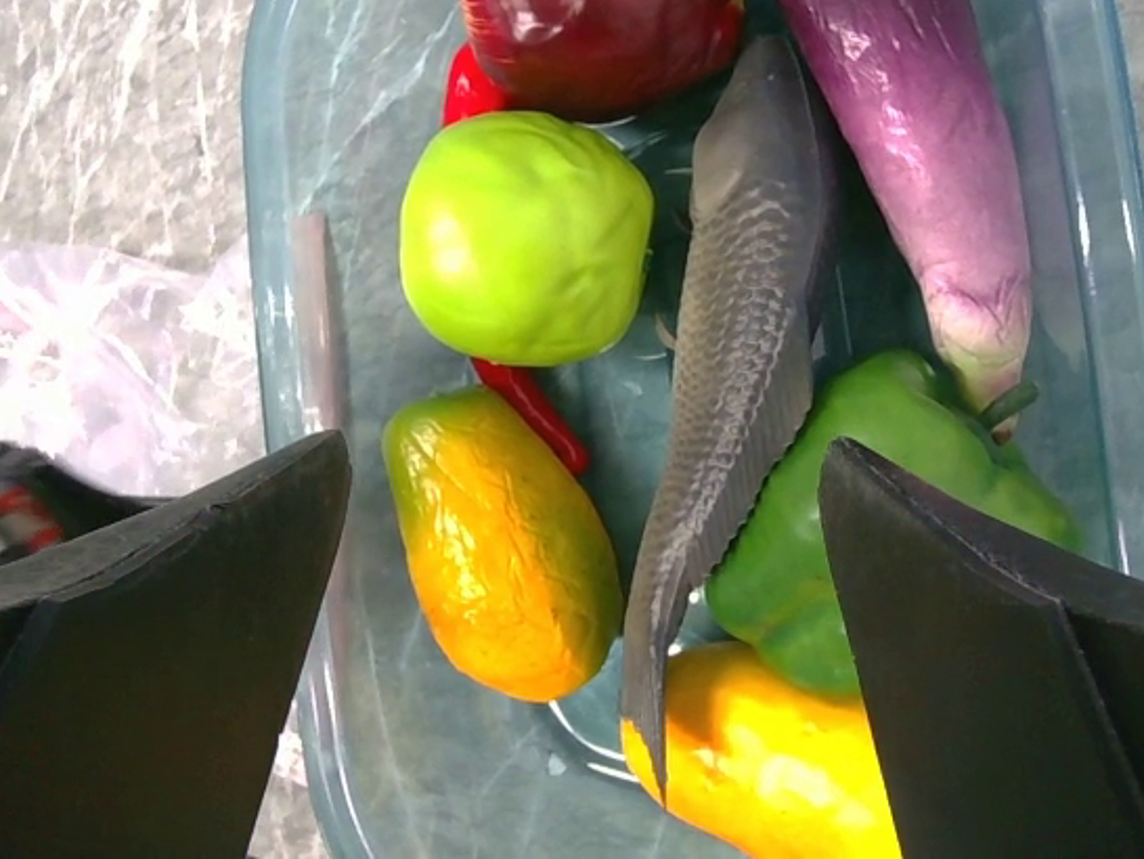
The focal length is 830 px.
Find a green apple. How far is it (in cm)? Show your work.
Location: (529, 210)
Opposite edges: (507, 364), (539, 114)
Size in the image = √((539 − 507)² + (364 − 114)²) = 252 px
Actual size ≈ 7.3 cm
Depth = focal length × actual size / size in the image = 830 × 7.3 / 252 = 24.0 cm
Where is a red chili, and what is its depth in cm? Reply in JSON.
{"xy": [514, 382], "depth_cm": 29.8}
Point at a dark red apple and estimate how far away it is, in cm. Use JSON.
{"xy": [602, 1], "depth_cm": 22.5}
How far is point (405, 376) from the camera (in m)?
0.350
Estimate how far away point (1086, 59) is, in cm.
22.9
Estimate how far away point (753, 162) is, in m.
0.221
